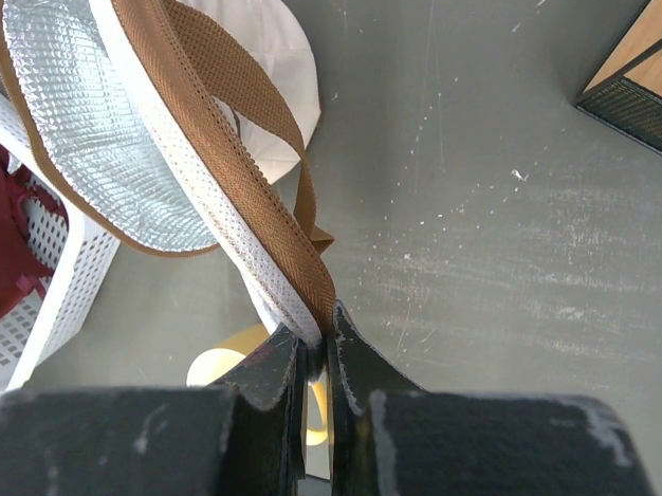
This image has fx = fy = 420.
farther of the surface at (112,475) and the surface at (459,301): surface at (459,301)
the surface at (402,40) z distance from camera (mm): 330
range the surface at (246,179) to the surface at (402,40) (mm): 294
estimated 3D distance, the surface at (14,187) to the surface at (459,301) (mm): 494
depth at the surface at (246,179) (mm): 89
the surface at (426,83) camera range (mm): 329
the surface at (14,187) vs the surface at (499,185) depth delta (mm): 140
